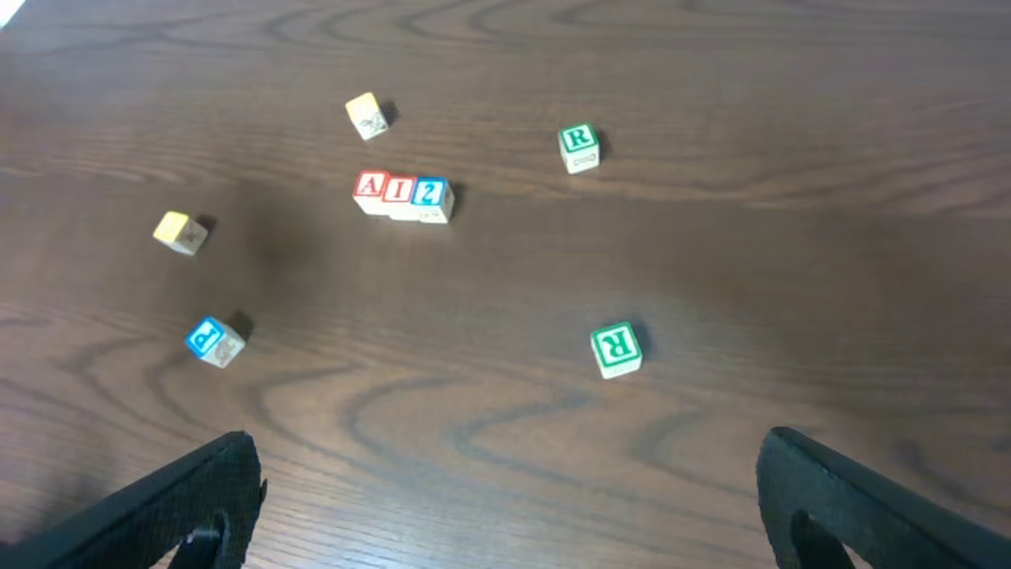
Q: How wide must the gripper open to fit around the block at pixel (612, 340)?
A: Somewhere near 0.032 m.
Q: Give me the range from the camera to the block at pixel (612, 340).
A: Estimated at 0.379 m.
